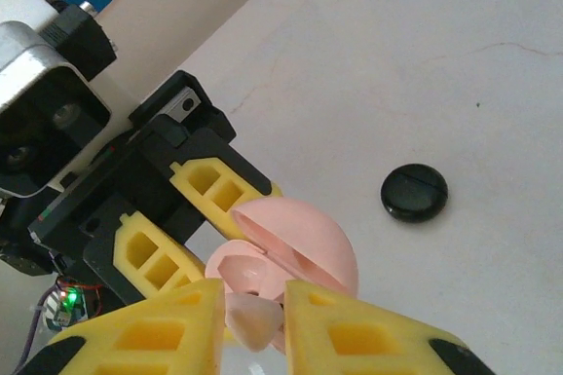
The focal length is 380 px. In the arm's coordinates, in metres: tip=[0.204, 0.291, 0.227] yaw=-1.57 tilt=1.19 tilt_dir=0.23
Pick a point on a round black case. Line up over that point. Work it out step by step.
Round black case: at (414, 192)
Spot straight below the gripper: (271, 306)
Error right in the image ≈ 0.030 m
Error up in the image ≈ 0.132 m
Image right, in the arm's axes = (cos(yaw), sin(yaw)) = (cos(-1.57), sin(-1.57)) = (0.001, -1.000)
Image up, in the arm's axes = (-sin(yaw), cos(yaw)) = (1.000, 0.001)
Move = error right × image right + error up × image up = 0.030 × (0.001, -1.000) + 0.132 × (1.000, 0.001) = (0.132, -0.030) m
Goal = tip + move = (0.204, 0.291) + (0.132, -0.030) = (0.336, 0.261) m
Distance to move = √(0.132² + (-0.030)²) = 0.135 m
Lined up before the move (within 0.02 m)? 0.135 ≥ 0.02, so no
